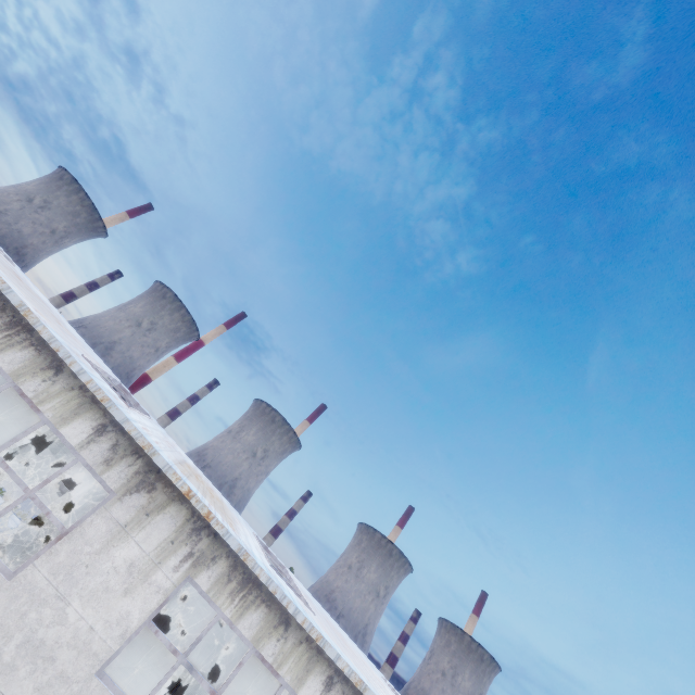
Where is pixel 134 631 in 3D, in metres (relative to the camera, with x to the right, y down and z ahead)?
(-4.36, 5.81, 7.11)

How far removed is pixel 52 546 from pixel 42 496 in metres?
32.9

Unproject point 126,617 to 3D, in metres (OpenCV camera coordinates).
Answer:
(-4.53, 5.54, 7.13)

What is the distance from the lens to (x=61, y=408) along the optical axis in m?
7.80

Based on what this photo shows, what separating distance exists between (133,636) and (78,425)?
4554 mm

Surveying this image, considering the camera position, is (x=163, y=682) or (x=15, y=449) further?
(x=15, y=449)

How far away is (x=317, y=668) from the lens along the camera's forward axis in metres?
8.23

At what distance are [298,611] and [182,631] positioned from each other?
1743 cm

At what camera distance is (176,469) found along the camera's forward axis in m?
8.38

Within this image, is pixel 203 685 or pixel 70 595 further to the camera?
pixel 203 685

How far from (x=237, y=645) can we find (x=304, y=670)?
16979 millimetres

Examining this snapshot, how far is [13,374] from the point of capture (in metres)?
7.65

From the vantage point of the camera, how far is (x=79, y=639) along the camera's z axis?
6.75m

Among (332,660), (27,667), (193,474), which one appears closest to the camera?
(27,667)

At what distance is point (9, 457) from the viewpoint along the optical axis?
62.6 feet

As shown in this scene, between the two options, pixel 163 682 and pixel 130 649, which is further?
pixel 130 649

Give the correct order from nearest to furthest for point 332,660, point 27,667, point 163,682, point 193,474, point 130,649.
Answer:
1. point 27,667
2. point 163,682
3. point 332,660
4. point 193,474
5. point 130,649

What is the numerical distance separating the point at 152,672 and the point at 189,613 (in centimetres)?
287

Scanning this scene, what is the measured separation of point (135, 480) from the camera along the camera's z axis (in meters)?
7.94

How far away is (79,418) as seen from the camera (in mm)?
7887

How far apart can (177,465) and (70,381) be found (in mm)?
3268

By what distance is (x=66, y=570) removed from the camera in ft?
22.9

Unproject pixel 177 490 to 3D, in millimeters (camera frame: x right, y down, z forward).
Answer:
(-4019, 3377, 8219)
